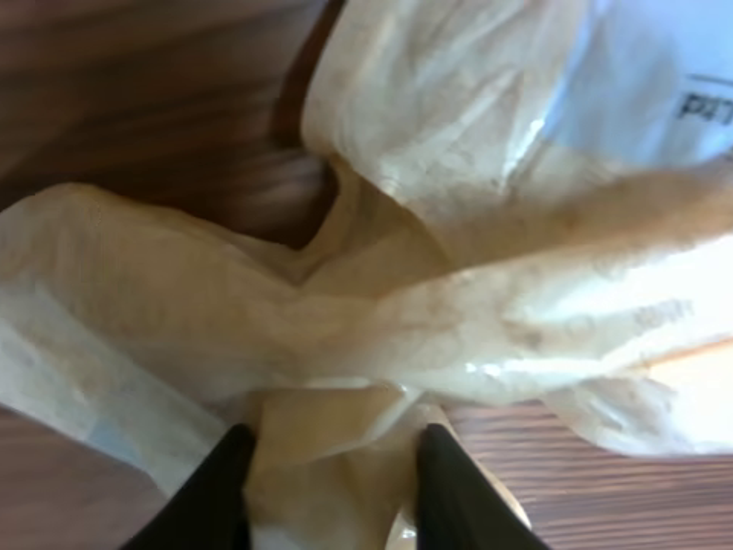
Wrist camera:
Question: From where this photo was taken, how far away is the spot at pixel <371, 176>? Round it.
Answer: The spot at pixel <371, 176> sits about 4 in away.

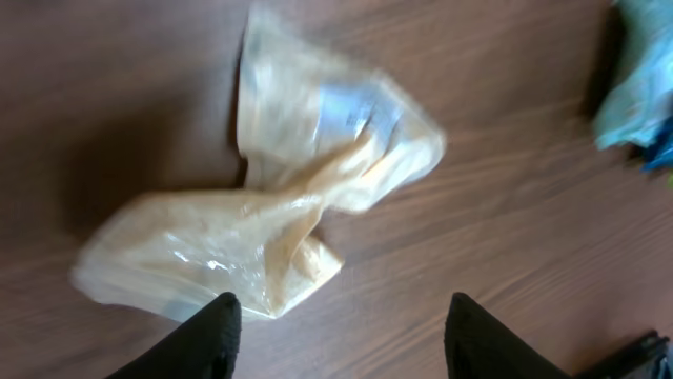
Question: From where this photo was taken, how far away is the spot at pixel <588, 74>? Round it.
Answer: The spot at pixel <588, 74> sits about 12 in away.

